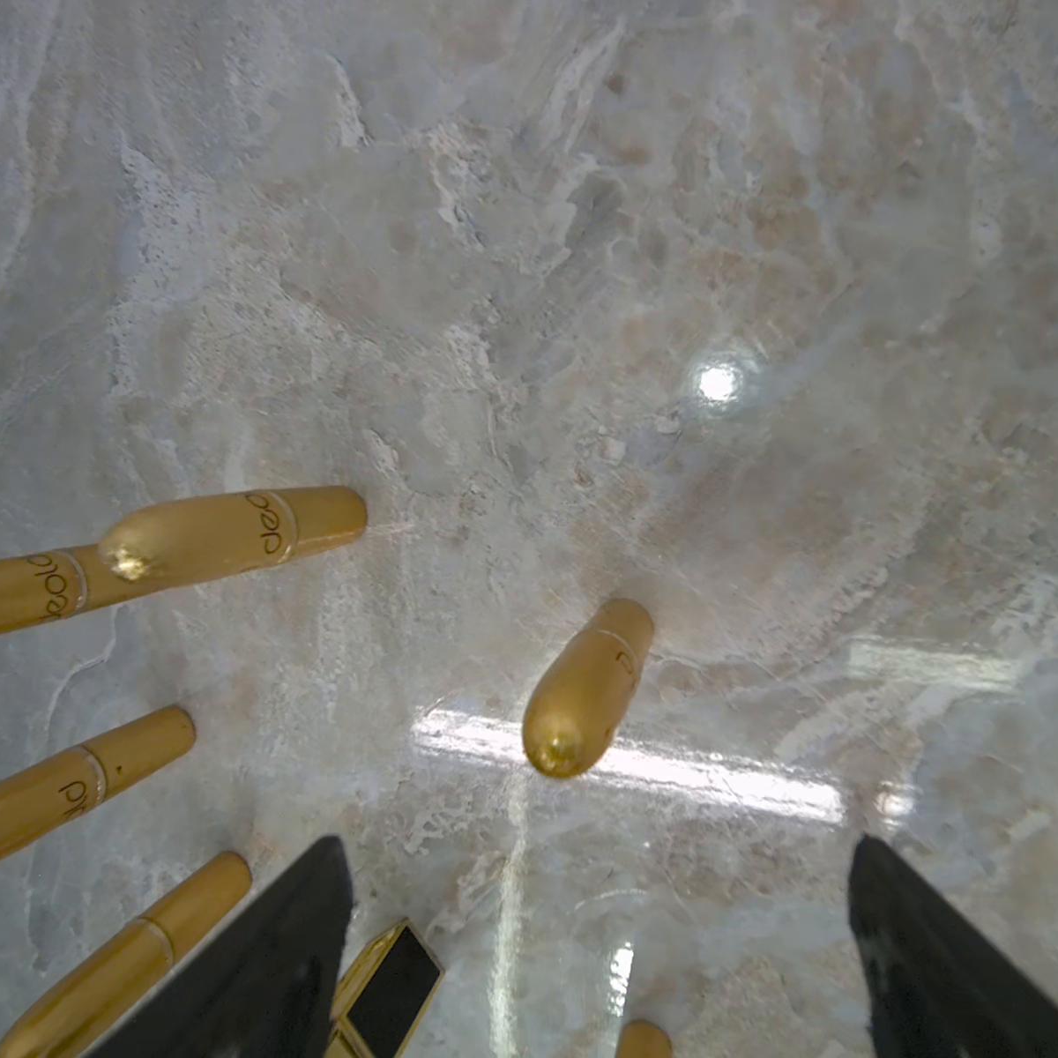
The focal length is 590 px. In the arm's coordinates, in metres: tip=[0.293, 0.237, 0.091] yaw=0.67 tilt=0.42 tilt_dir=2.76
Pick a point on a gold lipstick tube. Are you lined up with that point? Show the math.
Gold lipstick tube: at (24, 806)
Spot straight below the gripper: (672, 683)
Error right in the picture ≈ -0.175 m
Error up in the picture ≈ -0.031 m
Picture right, in the arm's axes = (cos(yaw), sin(yaw)) = (cos(0.67), sin(0.67)) = (0.784, 0.621)
Picture up, in the arm's axes = (-sin(yaw), cos(yaw)) = (-0.621, 0.784)
Move = error right · picture right + error up · picture up = -0.175 · (0.784, 0.621) + (-0.031) · (-0.621, 0.784) = (-0.118, -0.133) m
New position = tip + move = (0.293, 0.237) + (-0.118, -0.133) = (0.175, 0.104) m
Distance to move = √((-0.118)² + (-0.133)²) = 0.178 m
Lined up (within 0.02 m)? 0.178 ≥ 0.02, so no
